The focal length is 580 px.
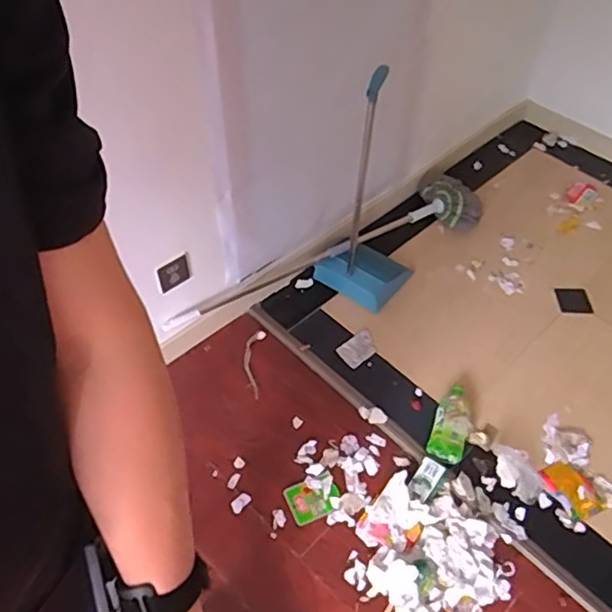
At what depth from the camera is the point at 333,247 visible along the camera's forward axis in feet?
5.906

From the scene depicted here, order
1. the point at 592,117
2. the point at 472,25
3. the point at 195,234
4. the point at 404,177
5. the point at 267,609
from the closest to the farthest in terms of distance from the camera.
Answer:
1. the point at 267,609
2. the point at 195,234
3. the point at 472,25
4. the point at 404,177
5. the point at 592,117

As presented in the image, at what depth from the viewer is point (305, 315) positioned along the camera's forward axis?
1807 millimetres

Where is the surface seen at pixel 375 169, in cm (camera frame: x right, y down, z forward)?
(22.9, -44.7, 192.0)

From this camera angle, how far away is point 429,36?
5.613 feet

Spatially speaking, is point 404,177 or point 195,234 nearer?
point 195,234

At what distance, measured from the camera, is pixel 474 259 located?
1.951 meters

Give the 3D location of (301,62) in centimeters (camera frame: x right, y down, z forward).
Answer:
(-1.1, -62.8, 150.8)

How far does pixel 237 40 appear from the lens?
1.532 meters

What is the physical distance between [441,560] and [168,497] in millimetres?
1074

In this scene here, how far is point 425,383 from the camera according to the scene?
1632mm

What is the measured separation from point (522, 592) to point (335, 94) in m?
1.253

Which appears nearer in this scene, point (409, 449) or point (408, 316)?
point (409, 449)

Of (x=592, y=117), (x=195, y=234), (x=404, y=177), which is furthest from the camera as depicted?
(x=592, y=117)

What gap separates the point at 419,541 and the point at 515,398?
0.494 metres

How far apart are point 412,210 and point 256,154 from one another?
68.6 centimetres

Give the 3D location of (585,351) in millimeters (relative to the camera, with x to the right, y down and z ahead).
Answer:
(802, 130, 1676)

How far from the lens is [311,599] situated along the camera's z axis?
127.5cm

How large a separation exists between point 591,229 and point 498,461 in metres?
0.960

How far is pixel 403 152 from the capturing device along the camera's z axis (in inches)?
74.21

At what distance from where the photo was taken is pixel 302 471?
146.2 cm

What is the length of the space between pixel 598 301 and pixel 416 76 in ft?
2.884

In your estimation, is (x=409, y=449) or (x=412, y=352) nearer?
(x=409, y=449)
